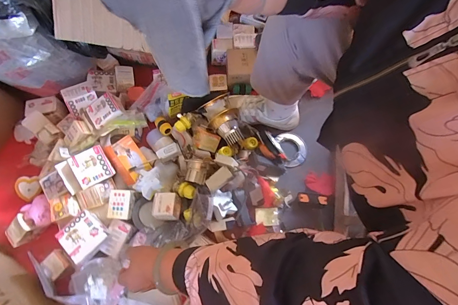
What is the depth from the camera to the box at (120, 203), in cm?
66.5
